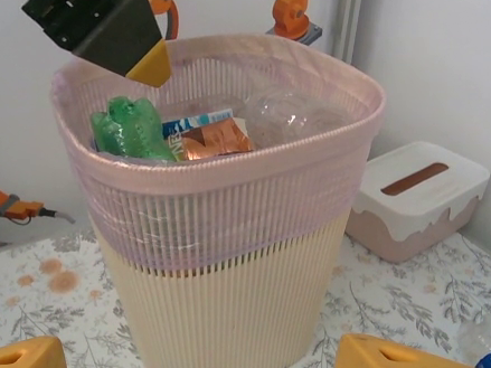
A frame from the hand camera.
Prompt: To get to the green bottle at (128, 131), must the bin at (220, 247) move right or left in the picture?
Response: left

Prompt: On screen, must the bin at (220, 247) move down or up to reach the green bottle at (128, 131)?
Response: up

